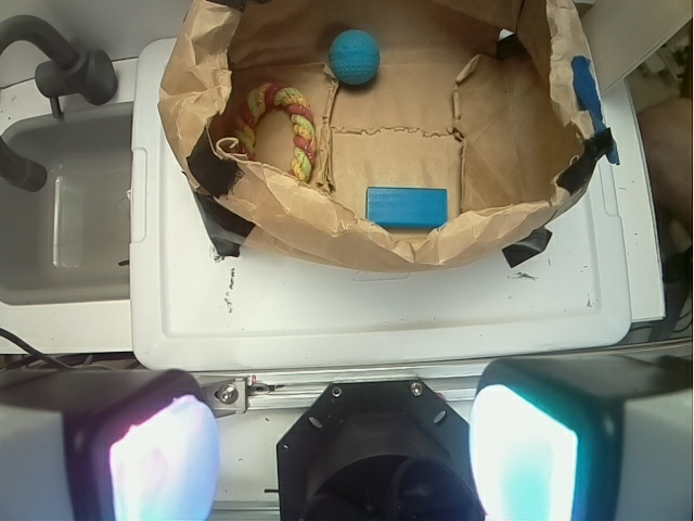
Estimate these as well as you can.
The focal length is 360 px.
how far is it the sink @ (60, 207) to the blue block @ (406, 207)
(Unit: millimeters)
My estimate is 337 millimetres.
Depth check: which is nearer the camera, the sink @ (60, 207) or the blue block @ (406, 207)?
The blue block is closer to the camera.
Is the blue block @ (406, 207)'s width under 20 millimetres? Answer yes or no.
No.
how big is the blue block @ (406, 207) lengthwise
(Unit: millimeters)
around 63 millimetres
